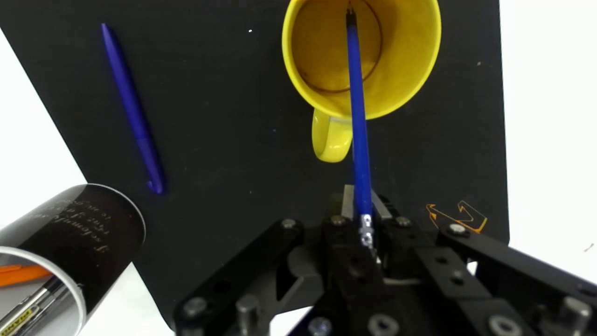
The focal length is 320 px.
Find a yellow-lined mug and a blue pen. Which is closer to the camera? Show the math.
Yellow-lined mug: at (399, 24), depth ≈ 20.3 cm
Blue pen: at (123, 78), depth ≈ 24.8 cm
Compare the depths: 20.3 < 24.8
Answer: yellow-lined mug
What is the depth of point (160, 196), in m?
0.292
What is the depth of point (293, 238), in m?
0.115
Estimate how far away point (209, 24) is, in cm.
24.4
